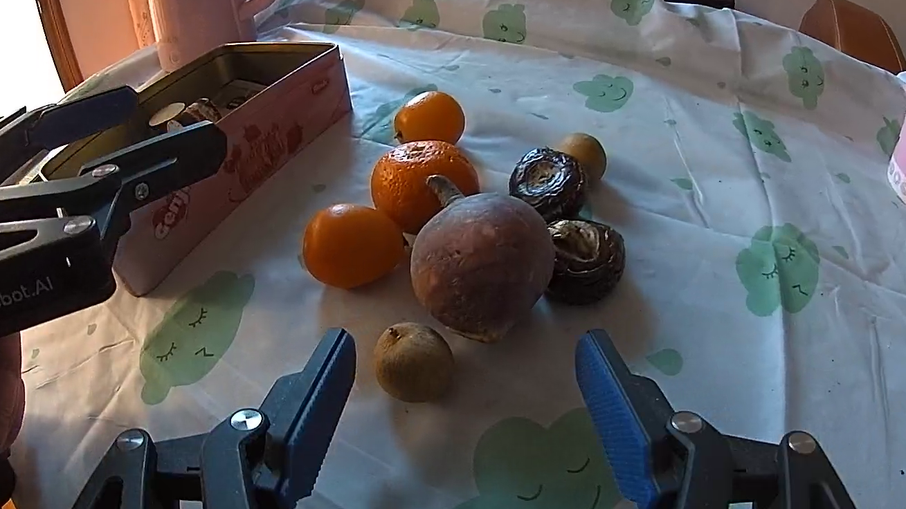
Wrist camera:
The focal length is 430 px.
If the image is rotated 180 degrees, which side of the small yellow fruit at (579, 146) does the orange at (352, 243) end up on: left or right?
right
In standard pixel coordinates, does the small yellow fruit at (579, 146) have a larger x-coordinate than the orange at (352, 243)?
yes
Moving your eyes downward from the top of the picture, which do you hit first: the dull brown-green round fruit at (414, 361) or the small yellow fruit at (579, 146)?
the small yellow fruit
